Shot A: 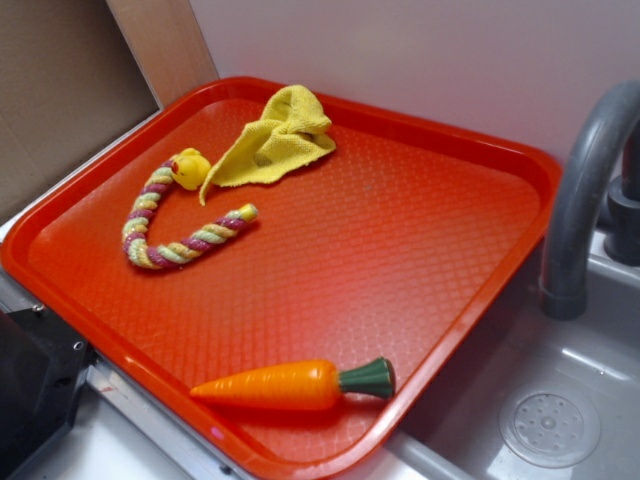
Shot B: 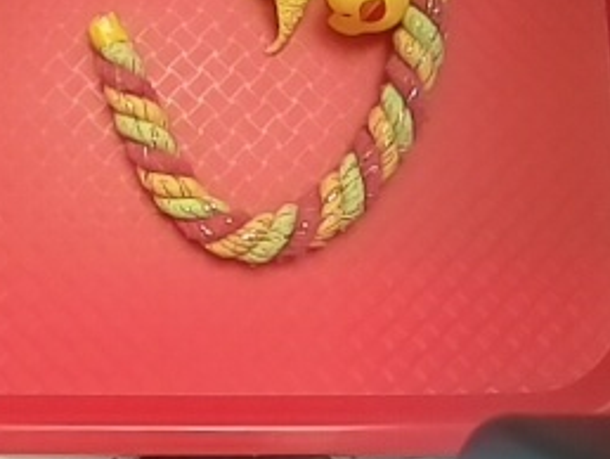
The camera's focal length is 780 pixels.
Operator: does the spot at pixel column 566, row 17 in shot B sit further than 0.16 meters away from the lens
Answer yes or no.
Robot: yes
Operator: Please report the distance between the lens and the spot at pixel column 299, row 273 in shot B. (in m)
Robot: The spot at pixel column 299, row 273 in shot B lies at roughly 0.299 meters from the camera.
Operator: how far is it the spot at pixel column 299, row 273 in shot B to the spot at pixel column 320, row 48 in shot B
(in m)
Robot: The spot at pixel column 320, row 48 in shot B lies at a distance from the spot at pixel column 299, row 273 in shot B of about 0.087 meters.
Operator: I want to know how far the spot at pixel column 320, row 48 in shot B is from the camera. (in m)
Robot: The scene depth at the spot at pixel column 320, row 48 in shot B is 0.308 meters.
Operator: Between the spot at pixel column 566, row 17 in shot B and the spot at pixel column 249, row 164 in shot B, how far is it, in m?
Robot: Measured in 3D, the distance from the spot at pixel column 249, row 164 in shot B to the spot at pixel column 566, row 17 in shot B is 0.139 meters.
